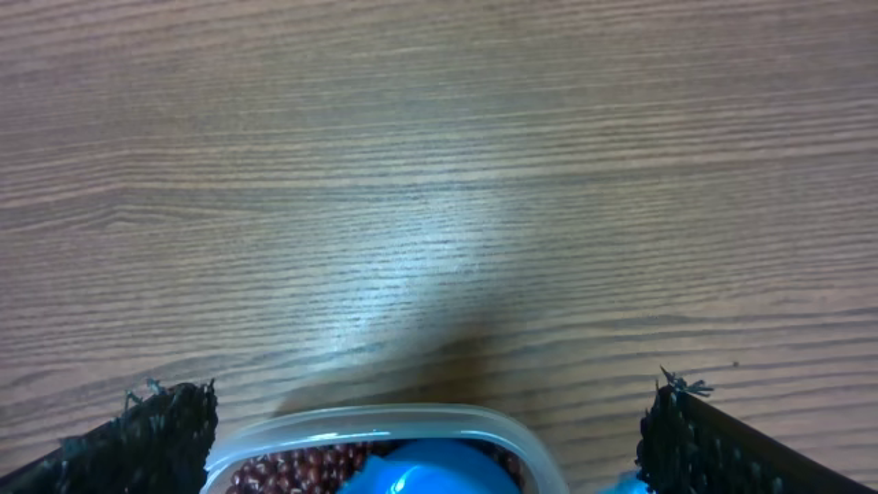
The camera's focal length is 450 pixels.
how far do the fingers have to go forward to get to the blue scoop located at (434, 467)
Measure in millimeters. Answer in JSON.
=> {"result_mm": 44}
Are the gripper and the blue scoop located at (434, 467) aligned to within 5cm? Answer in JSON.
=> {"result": false}
